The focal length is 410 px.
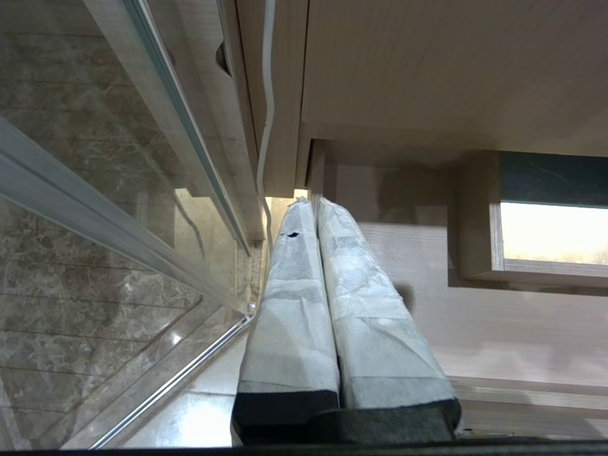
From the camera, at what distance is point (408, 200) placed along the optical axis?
68.5 centimetres

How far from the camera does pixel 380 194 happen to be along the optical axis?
26.83 inches

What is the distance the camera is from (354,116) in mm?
457

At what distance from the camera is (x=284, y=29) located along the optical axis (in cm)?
32.7

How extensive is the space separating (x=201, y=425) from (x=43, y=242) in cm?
48.7

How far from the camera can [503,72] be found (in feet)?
1.241

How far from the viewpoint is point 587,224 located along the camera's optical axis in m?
0.788

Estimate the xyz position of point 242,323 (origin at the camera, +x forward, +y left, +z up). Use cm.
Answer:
(80.2, 12.3, -18.7)

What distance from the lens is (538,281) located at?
2.124 ft

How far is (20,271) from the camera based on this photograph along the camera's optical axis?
2.582ft

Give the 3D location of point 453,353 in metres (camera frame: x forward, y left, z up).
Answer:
(0.649, -0.230, -0.194)

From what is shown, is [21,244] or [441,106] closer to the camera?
[441,106]

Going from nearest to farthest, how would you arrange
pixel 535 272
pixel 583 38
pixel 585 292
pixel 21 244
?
pixel 583 38 < pixel 535 272 < pixel 585 292 < pixel 21 244

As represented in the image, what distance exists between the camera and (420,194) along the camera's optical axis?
689 mm

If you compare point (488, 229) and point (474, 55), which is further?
point (488, 229)

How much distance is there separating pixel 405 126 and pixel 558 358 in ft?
1.557

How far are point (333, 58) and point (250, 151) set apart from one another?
148mm

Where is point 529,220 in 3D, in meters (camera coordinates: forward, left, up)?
(0.775, -0.408, 0.015)

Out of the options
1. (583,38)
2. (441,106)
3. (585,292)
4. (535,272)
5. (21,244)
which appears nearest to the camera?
(583,38)

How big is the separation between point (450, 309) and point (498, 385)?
129 mm

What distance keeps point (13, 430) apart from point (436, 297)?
794mm

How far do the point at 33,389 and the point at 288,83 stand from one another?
2.454 ft

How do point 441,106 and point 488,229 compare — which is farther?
point 488,229
